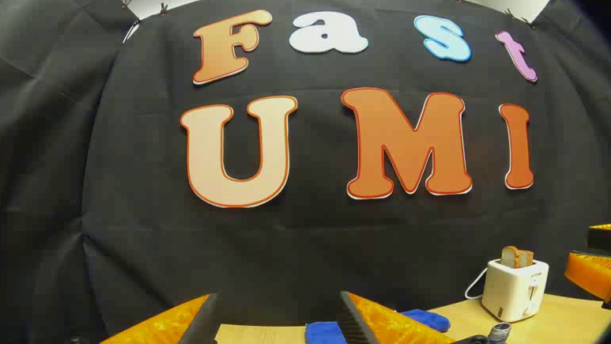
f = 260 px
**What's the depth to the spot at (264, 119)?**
0.652 m

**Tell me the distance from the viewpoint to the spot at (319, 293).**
0.600 m

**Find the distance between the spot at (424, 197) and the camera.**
0.599 m

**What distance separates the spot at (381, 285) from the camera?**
0.593 m

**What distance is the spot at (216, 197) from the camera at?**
0.625 m

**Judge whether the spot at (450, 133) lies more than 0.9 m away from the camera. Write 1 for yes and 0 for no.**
0

